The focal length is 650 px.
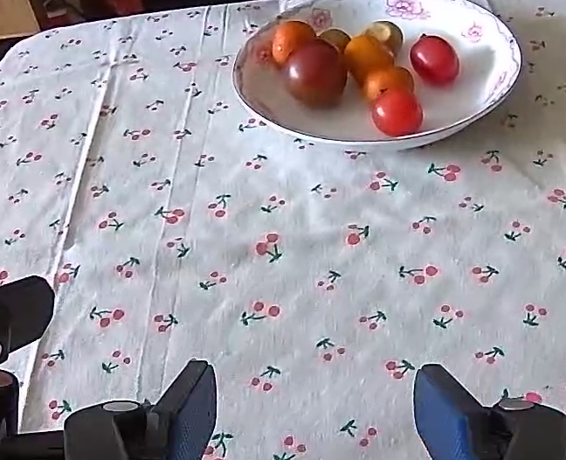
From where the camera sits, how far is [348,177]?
0.366 m

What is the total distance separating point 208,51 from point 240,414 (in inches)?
11.78

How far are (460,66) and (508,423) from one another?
1.160ft

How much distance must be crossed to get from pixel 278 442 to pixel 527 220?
16.9cm

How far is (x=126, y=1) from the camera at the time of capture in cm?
59.2

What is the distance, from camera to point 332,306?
0.305 metres

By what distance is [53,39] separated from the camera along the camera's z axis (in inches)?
20.82

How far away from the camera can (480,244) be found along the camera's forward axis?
0.314 meters

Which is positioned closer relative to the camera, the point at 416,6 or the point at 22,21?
the point at 416,6

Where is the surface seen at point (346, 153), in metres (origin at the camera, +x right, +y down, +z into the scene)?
(0.037, -0.045, 0.379)

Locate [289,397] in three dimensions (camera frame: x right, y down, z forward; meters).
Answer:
(0.002, 0.072, 0.273)

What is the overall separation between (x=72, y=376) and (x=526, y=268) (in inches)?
8.84

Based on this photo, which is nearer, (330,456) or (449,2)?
(330,456)

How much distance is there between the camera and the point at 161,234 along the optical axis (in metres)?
0.354

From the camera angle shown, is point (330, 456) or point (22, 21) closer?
point (330, 456)

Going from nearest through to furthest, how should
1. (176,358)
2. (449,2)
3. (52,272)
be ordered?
(176,358) → (52,272) → (449,2)

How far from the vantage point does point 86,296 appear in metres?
0.328

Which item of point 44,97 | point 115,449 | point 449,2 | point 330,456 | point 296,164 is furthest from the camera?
point 44,97

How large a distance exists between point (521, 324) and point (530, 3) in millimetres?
293

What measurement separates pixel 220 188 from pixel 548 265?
186mm

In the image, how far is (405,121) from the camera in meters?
0.354

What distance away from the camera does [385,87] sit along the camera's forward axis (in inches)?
14.67

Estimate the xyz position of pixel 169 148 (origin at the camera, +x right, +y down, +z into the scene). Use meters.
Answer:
(-0.072, -0.051, 0.405)
